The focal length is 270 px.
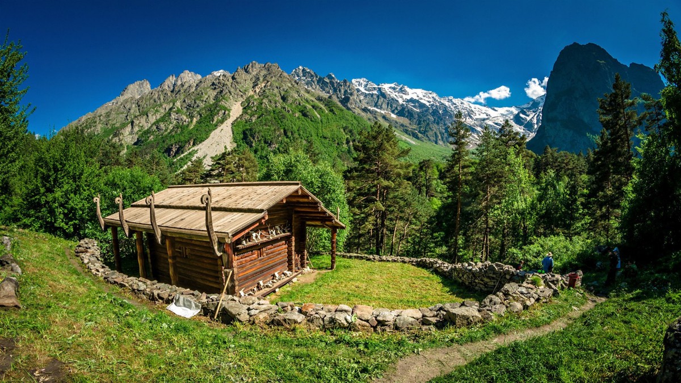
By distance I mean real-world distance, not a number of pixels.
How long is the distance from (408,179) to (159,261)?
6427 cm

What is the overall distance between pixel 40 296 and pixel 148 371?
4824 millimetres

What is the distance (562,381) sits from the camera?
15.0 ft

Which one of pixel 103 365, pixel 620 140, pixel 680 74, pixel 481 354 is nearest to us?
pixel 103 365

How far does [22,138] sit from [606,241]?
37070mm

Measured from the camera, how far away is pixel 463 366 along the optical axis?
5652mm

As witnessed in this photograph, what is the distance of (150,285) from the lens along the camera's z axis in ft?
34.4

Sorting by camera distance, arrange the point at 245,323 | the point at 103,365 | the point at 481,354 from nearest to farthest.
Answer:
the point at 103,365 → the point at 481,354 → the point at 245,323

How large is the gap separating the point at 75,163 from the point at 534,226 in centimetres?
3742

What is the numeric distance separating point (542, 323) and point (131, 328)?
11050 mm

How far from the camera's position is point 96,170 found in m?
21.5

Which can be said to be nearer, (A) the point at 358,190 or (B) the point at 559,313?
(B) the point at 559,313

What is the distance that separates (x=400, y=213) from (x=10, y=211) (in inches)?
1433

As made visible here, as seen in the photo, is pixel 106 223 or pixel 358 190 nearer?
pixel 106 223

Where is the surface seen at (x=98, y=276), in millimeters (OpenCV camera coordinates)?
(-11150, 3895, 12531)

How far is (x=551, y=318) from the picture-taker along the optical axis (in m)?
8.54

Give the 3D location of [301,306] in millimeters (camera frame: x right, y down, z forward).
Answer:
(-1292, 3828, 9039)

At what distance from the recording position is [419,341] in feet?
23.1

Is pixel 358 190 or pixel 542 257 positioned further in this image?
pixel 358 190

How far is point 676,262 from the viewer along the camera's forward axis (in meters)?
11.9

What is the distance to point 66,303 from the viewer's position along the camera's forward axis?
710cm

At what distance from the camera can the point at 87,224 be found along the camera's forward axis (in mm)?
20438

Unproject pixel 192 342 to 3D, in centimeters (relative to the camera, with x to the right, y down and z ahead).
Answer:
(-341, 347, 625)
